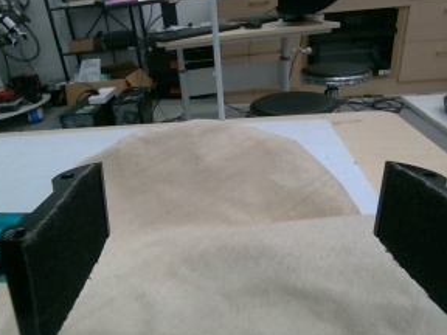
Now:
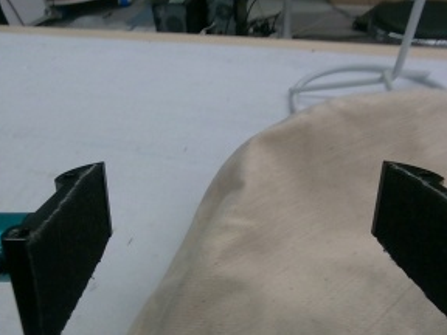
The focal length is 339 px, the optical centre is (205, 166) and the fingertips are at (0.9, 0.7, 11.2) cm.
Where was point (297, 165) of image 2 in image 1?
[115, 179]
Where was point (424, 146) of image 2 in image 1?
[202, 155]
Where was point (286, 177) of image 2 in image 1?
[109, 189]
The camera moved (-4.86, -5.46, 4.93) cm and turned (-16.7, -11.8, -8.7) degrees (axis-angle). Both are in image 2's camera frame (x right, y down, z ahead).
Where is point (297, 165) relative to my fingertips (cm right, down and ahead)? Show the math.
In image 1: (115, 179)
Lens distortion: small
Without the rotation = (115, 179) rotated by (16.7, 11.8, 8.7) degrees = (192, 71)
Shift in x = 192 − 297 = -105 px
Pixels from centre = 192 − 205 = -13 px
Depth = (focal length × move right − pixels from centre × move ahead) ÷ shift = (339 × (-4.86) − (-13) × 4.93) ÷ (-105) = (-1647.54 − (-64.09)) ÷ (-105) = -1583.45 ÷ (-105) = 15.1 cm
Right of the camera = (x − centre x) × depth ÷ focal length = (297 − 205) × 15.1 ÷ 339 = 4.1 cm
Down from the camera = (y − centre y) × depth ÷ focal length = (165 − 166) × 15.1 ÷ 339 = 0.0 cm
From the fingertips = (right, down, depth) − fingertips = (4.1, 0.0, 15.1) − (0.9, 0.7, 11.2) = (3.2, -0.7, 3.9) cm
Would the fingertips close on that exact spot? no
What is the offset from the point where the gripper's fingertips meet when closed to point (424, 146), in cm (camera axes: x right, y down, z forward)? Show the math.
In image 1: (202, 155)
Lens distortion: small
Without the rotation = (202, 155) rotated by (16.7, 11.8, 8.7) degrees = (285, 56)
Shift in x = 285 − 424 = -139 px
Pixels from centre = 285 − 205 = 80 px
Depth = (focal length × move right − pixels from centre × move ahead) ÷ shift = (339 × (-4.86) − 80 × 4.93) ÷ (-139) = (-1647.54 − 394.4) ÷ (-139) = -2041.94 ÷ (-139) = 14.7 cm
Right of the camera = (x − centre x) × depth ÷ focal length = (424 − 205) × 14.7 ÷ 339 = 9.5 cm
Down from the camera = (y − centre y) × depth ÷ focal length = (146 − 166) × 14.7 ÷ 339 = -0.9 cm
From the fingertips = (right, down, depth) − fingertips = (9.5, -0.9, 14.7) − (0.9, 0.7, 11.2) = (8.6, -1.6, 3.5) cm
Would the fingertips close on that exact spot? no
